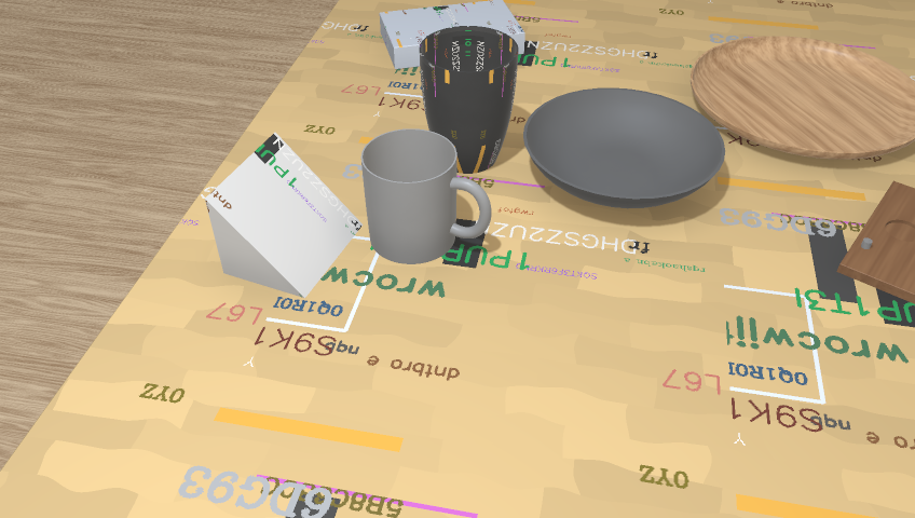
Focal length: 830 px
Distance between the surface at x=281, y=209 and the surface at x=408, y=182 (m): 0.12 meters
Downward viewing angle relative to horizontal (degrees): 42 degrees
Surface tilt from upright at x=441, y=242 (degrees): 2 degrees
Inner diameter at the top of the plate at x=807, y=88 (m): 0.24 meters
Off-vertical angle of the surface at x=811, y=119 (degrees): 90 degrees
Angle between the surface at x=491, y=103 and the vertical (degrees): 3 degrees
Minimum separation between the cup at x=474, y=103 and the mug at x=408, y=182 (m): 0.05 meters
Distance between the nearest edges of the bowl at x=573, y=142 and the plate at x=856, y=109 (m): 0.04 meters
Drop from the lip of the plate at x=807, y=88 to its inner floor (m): 0.02 meters
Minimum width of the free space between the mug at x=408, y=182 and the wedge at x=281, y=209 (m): 0.01 meters
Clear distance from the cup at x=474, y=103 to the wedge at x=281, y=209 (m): 0.11 meters
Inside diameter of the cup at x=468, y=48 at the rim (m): 0.09 meters
